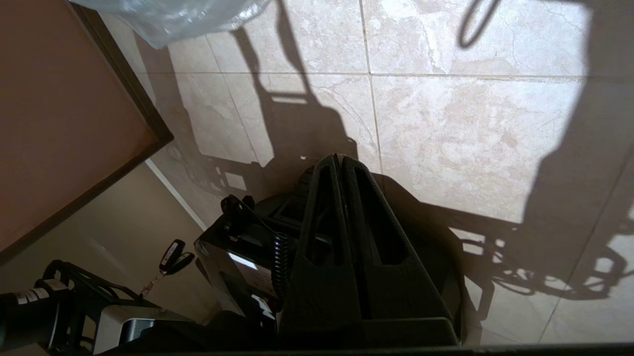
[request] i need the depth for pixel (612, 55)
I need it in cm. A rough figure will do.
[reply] About 31 cm.
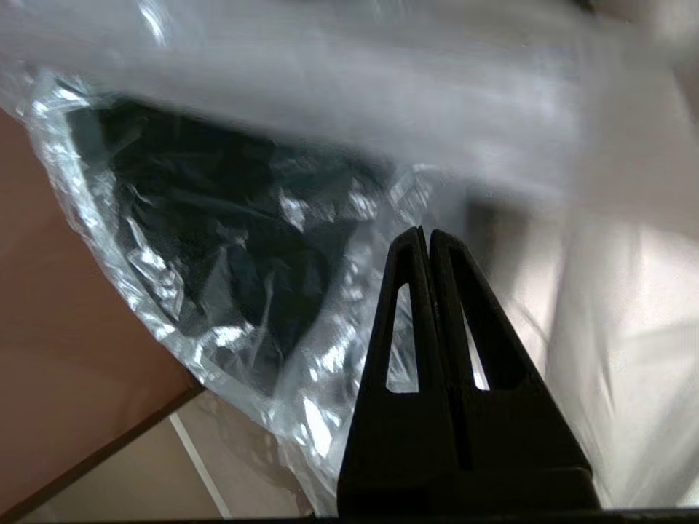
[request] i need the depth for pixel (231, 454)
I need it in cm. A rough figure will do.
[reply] About 105 cm.
